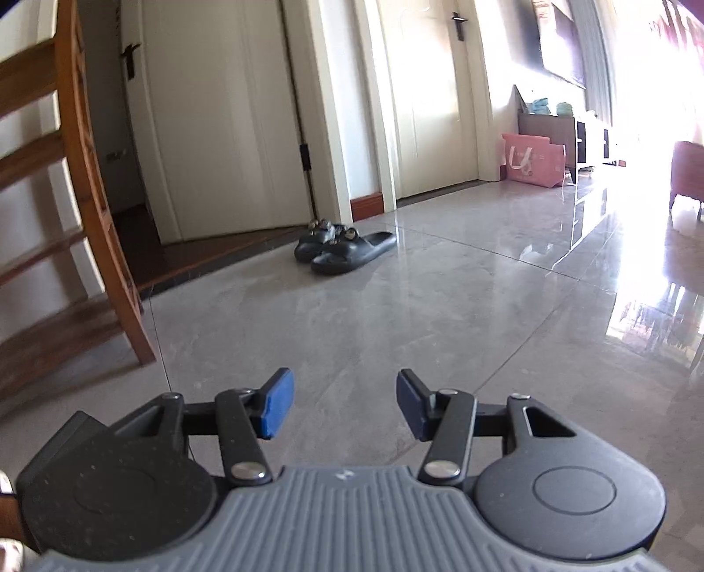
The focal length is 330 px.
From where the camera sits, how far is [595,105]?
1883 mm

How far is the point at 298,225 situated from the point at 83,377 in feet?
3.062

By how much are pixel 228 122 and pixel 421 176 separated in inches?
35.14

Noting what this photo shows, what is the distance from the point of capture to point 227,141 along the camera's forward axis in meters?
1.105

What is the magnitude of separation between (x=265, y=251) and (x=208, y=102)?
0.671m

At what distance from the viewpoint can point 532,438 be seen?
6.2 centimetres

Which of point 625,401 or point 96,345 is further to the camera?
point 96,345

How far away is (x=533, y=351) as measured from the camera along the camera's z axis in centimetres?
47.7

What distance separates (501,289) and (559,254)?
0.952ft

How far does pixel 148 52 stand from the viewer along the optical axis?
0.870m

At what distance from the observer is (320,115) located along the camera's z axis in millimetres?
1032

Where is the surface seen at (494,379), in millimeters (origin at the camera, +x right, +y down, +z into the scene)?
(206, 123, 440)

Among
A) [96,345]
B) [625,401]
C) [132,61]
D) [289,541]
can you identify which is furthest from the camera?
[132,61]

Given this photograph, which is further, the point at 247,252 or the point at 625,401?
the point at 247,252

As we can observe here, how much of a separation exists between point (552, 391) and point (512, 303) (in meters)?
0.240

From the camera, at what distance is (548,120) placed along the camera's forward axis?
1452 millimetres

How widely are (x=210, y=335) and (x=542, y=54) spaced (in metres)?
2.458

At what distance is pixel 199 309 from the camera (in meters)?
0.712

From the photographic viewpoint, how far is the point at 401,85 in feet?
3.921

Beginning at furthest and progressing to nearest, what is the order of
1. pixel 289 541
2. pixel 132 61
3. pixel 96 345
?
pixel 132 61 → pixel 96 345 → pixel 289 541

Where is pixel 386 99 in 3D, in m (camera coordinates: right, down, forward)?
(0.136, -0.807, 1.167)

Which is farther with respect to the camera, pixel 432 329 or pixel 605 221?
pixel 605 221

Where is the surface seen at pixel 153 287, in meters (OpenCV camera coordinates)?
(-0.621, -0.029, 0.883)
